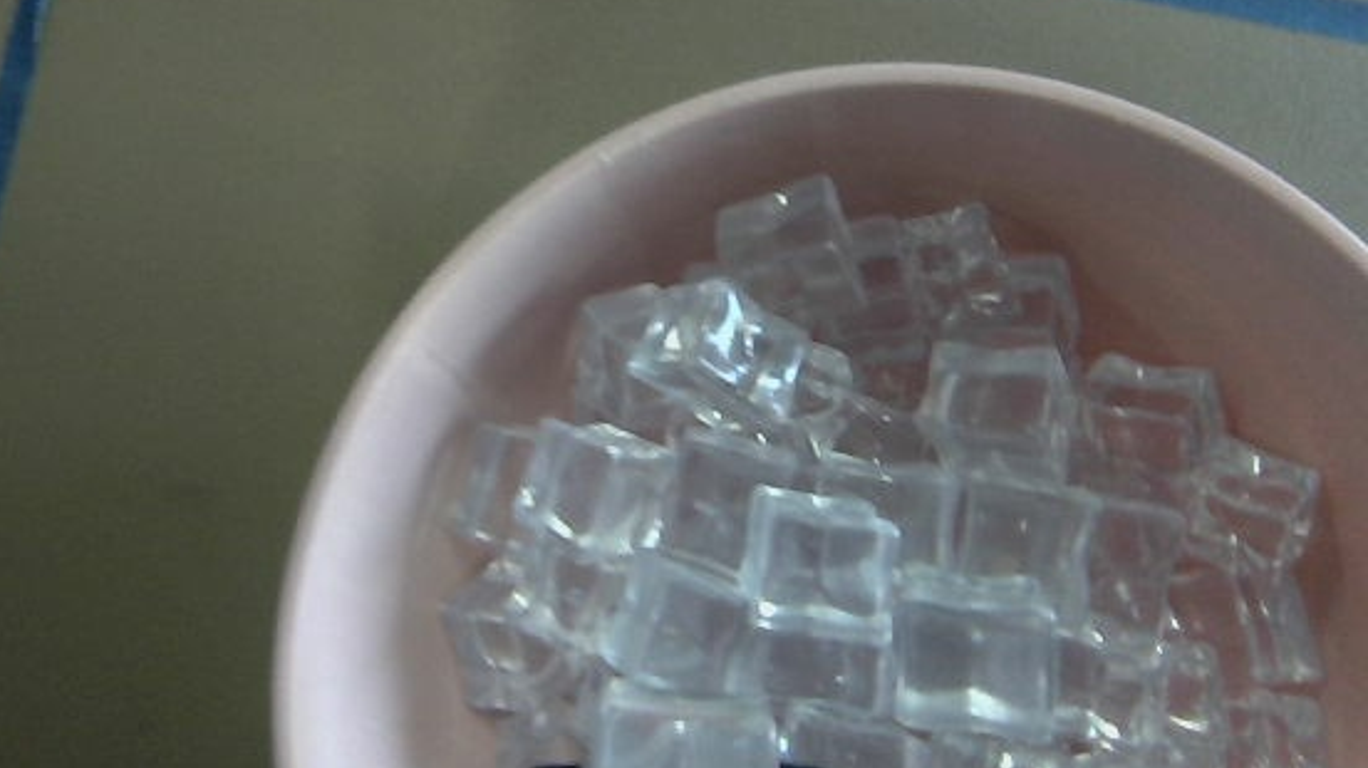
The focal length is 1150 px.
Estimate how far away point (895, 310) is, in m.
0.230
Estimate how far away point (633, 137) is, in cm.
18.4
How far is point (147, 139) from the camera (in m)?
0.293
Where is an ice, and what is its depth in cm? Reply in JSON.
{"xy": [975, 640], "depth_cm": 20.9}
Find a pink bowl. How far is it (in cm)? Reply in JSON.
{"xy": [1205, 263], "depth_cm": 20.4}
